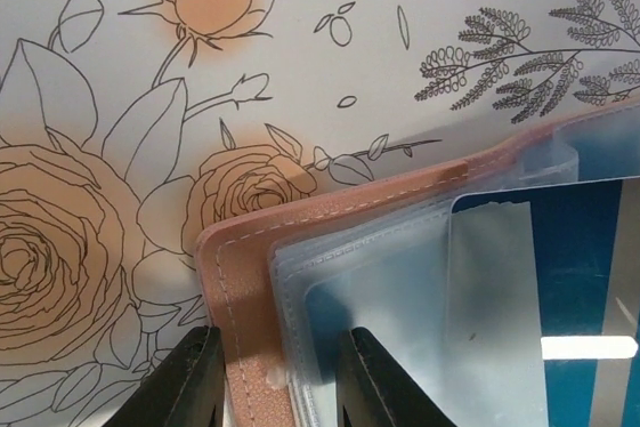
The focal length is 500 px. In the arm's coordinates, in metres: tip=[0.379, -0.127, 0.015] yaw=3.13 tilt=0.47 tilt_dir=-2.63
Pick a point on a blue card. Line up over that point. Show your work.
Blue card: at (608, 225)
Spot straight below the gripper: (279, 350)
Offset right in the image ≈ 0.069 m
Offset up in the image ≈ 0.020 m
Image right, in the arm's axes = (cos(yaw), sin(yaw)) = (cos(3.13), sin(3.13)) = (-1.000, 0.012)
Image up, in the arm's axes = (-sin(yaw), cos(yaw)) = (-0.012, -1.000)
Move = offset right * image right + offset up * image up = 0.069 * (-1.000, 0.012) + 0.020 * (-0.012, -1.000) = (-0.069, -0.019) m
New position = tip + move = (0.379, -0.127) + (-0.069, -0.019) = (0.310, -0.146) m
Length of the move = sqrt((-0.069)^2 + (-0.019)^2) = 0.072 m
Lined up already (within 0.02 m)? 0.072 >= 0.02, so no
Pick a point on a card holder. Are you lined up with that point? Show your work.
Card holder: at (236, 244)
Spot straight below the gripper: (279, 350)
Offset right in the image ≈ -0.007 m
Offset up in the image ≈ 0.022 m
Image right, in the arm's axes = (cos(yaw), sin(yaw)) = (cos(3.13), sin(3.13)) = (-1.000, 0.012)
Image up, in the arm's axes = (-sin(yaw), cos(yaw)) = (-0.012, -1.000)
Move = offset right * image right + offset up * image up = -0.007 * (-1.000, 0.012) + 0.022 * (-0.012, -1.000) = (0.007, -0.022) m
New position = tip + move = (0.379, -0.127) + (0.007, -0.022) = (0.386, -0.149) m
Length of the move = sqrt(0.007^2 + (-0.022)^2) = 0.023 m
Lined up (within 0.02 m)? 0.023 >= 0.02, so no
